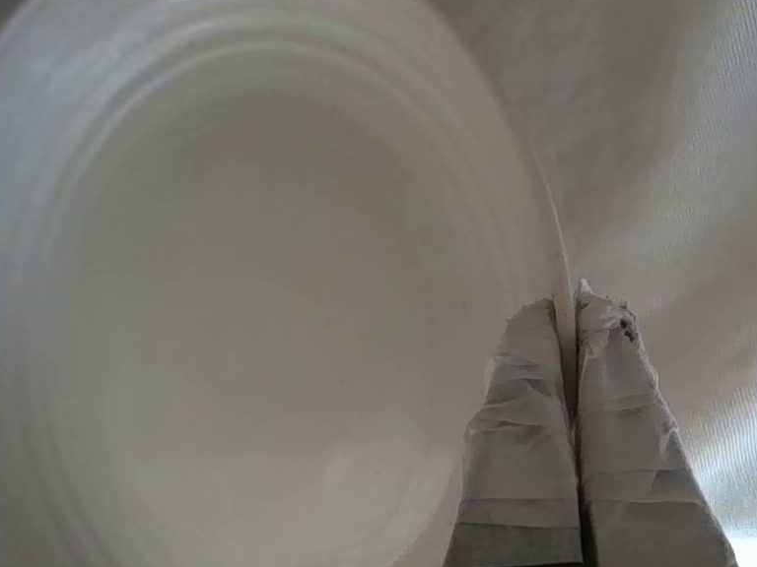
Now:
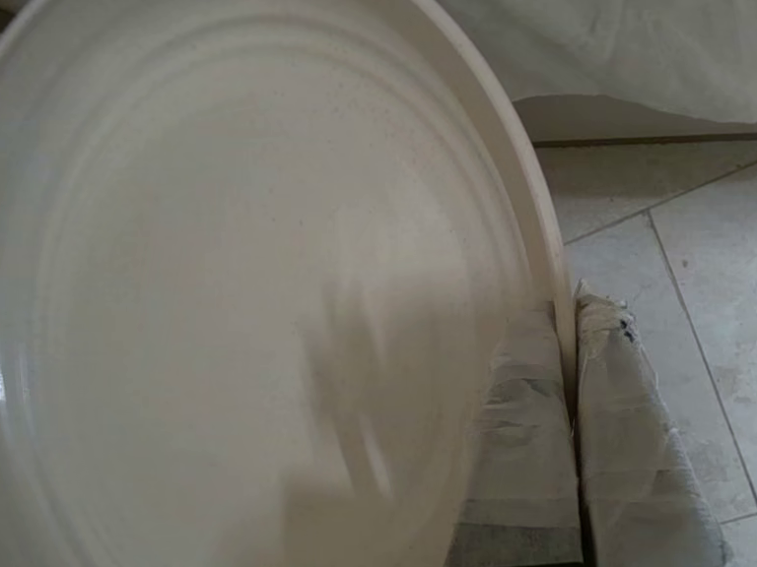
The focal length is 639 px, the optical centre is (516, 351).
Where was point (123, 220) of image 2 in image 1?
out of view
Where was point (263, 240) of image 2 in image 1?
out of view
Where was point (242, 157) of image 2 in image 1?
out of view
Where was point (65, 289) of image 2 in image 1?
out of view
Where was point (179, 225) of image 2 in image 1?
out of view
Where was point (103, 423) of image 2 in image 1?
out of view
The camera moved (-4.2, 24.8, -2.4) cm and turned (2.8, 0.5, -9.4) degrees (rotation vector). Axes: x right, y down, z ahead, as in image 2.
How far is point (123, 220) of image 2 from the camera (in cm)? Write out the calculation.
In image 1: out of view, so can't triangulate
Estimated depth ≈ 18.3 cm
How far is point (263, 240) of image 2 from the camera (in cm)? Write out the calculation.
In image 1: out of view, so can't triangulate
Estimated depth ≈ 17.7 cm
